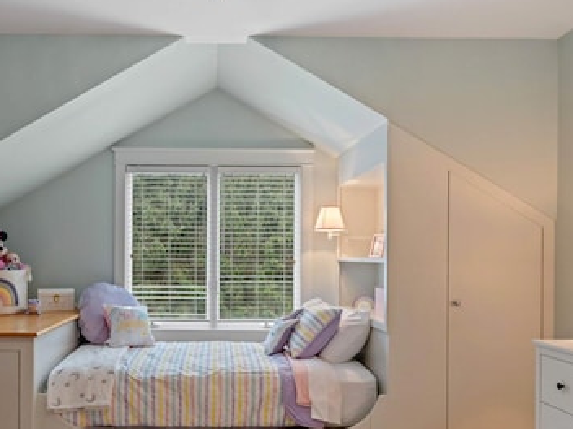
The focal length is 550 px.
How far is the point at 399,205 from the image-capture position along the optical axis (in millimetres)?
3223

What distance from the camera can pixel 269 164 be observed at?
4316 millimetres

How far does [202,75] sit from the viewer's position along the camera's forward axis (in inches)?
151

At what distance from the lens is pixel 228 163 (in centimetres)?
426

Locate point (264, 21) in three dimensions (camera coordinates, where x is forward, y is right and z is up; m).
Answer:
(3.01, -0.13, 1.01)

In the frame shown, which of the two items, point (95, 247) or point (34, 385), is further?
point (95, 247)

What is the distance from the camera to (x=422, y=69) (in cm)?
334

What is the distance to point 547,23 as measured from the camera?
3.20 m

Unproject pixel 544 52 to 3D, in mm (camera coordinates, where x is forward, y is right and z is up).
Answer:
(3426, 1435, 901)

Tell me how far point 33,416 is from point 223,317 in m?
1.70

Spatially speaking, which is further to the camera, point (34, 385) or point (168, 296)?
point (168, 296)

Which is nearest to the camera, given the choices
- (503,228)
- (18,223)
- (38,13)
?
(38,13)

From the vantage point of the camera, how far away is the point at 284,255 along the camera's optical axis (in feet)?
14.1

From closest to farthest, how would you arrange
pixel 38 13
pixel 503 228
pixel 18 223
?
pixel 38 13
pixel 503 228
pixel 18 223

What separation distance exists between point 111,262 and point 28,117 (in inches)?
56.2

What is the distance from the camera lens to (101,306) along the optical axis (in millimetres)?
3731

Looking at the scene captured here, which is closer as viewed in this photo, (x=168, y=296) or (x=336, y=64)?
(x=336, y=64)

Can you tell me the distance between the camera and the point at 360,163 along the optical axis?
148 inches

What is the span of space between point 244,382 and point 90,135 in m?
1.97

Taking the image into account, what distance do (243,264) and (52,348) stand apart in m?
1.60

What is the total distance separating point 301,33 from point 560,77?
1478 mm

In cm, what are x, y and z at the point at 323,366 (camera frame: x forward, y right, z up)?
(319, 20, -88)

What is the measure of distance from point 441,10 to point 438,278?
1401 millimetres
